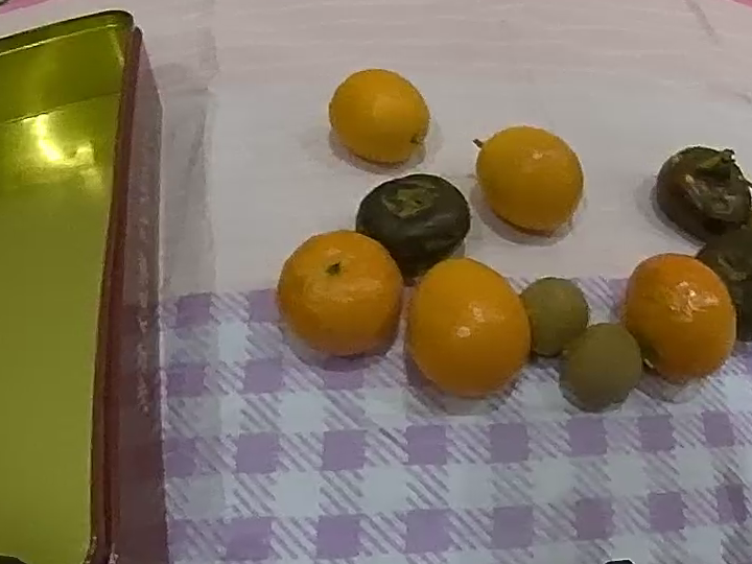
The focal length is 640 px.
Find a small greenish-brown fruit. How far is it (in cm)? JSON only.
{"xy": [558, 311], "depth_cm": 18.6}
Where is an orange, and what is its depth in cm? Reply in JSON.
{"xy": [465, 330], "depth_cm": 17.4}
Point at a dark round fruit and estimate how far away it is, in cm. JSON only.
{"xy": [750, 264], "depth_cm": 18.3}
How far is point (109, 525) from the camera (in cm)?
13.6
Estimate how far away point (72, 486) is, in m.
0.190
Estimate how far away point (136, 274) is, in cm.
19.1
